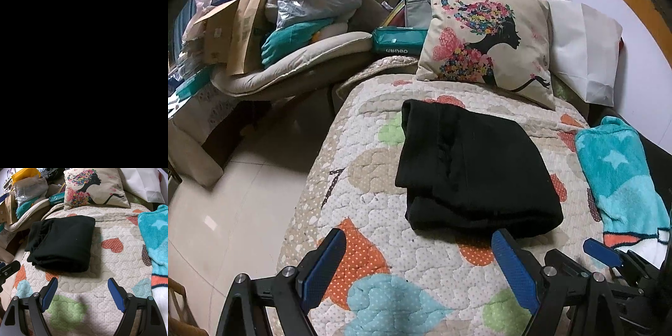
**For this image, determine the depth of the spot at pixel 89,280. No need to be exact. Write numbers in words.**
sixteen centimetres

**Depth to the spot at pixel 97,255, please. No need to be exact. Write numbers in words.**
twenty centimetres

**Judging from the image, how far is the spot at pixel 16,233 from the spot at pixel 89,210? No need to be exact. Write numbers in words.**
one hundred eighteen centimetres

**What's the depth of the spot at pixel 44,251 in this frame? No need to be exact. Write numbers in words.**
sixteen centimetres

**Estimate the distance between the camera and the spot at pixel 89,210. No need to be exact. Write numbers in words.**
thirty-seven centimetres

